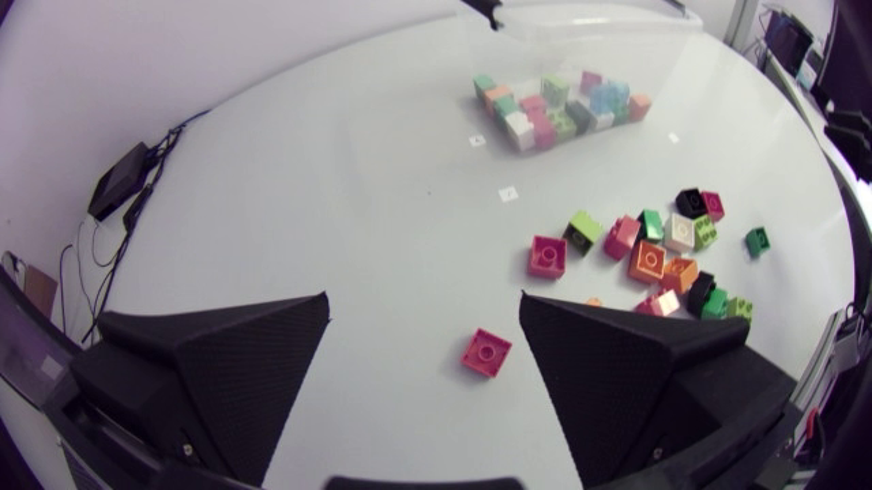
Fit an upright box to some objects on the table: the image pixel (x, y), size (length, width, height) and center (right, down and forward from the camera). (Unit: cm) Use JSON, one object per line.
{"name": "orange toy block", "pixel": [647, 262], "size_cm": [4.1, 3.7, 2.3], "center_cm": [20.6, 2.3, 25.4]}

